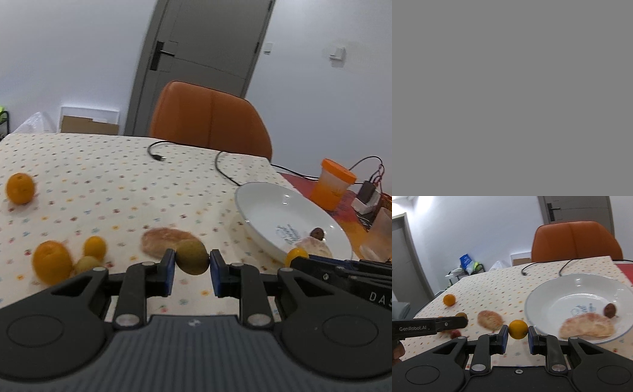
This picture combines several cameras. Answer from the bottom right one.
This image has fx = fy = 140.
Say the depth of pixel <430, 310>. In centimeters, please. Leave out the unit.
42.3
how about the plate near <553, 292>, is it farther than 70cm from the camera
no
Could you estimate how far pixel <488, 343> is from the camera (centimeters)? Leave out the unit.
8.2
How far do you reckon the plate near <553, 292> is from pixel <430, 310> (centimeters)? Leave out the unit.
41.2
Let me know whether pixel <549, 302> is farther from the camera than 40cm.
no
